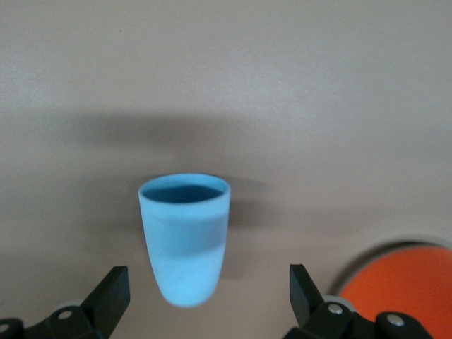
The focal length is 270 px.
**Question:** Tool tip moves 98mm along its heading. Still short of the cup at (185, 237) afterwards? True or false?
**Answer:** false

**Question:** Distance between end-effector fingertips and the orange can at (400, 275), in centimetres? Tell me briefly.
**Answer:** The gap between the jaw tips and the orange can at (400, 275) is about 19.0cm.

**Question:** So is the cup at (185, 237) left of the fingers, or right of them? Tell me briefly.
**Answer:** The cup at (185, 237) lies to the gripper's left.

